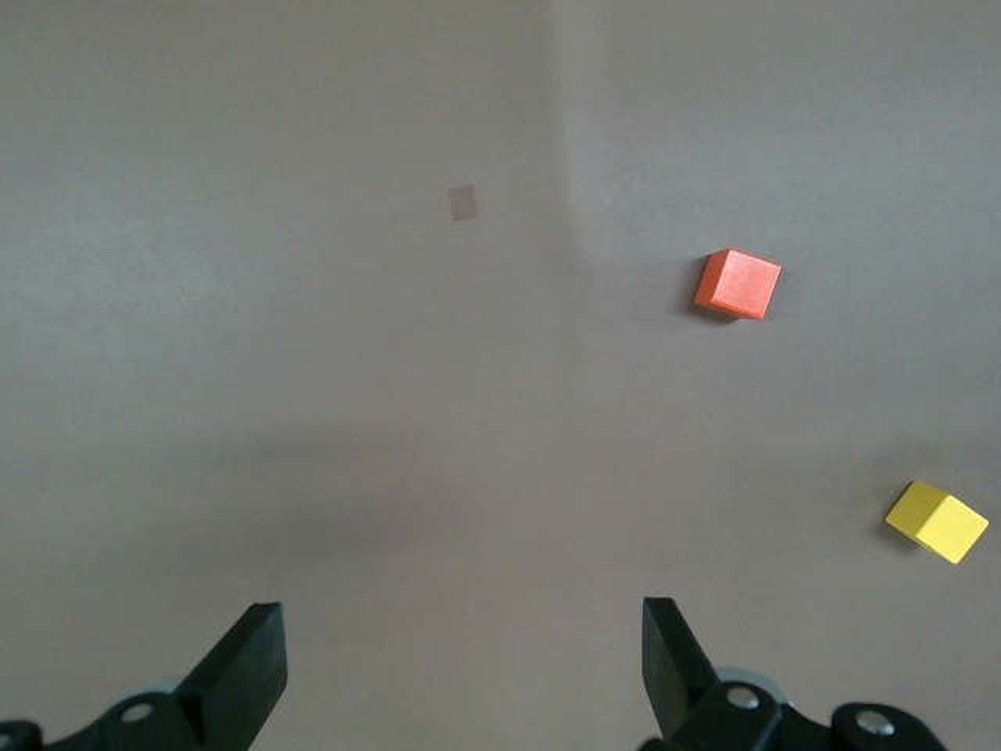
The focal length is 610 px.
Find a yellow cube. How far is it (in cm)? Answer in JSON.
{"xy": [936, 520], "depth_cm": 55.2}
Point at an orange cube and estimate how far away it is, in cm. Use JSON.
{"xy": [739, 280], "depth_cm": 52.0}
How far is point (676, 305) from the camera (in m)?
0.567
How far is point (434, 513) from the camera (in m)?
0.590
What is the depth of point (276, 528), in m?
0.590
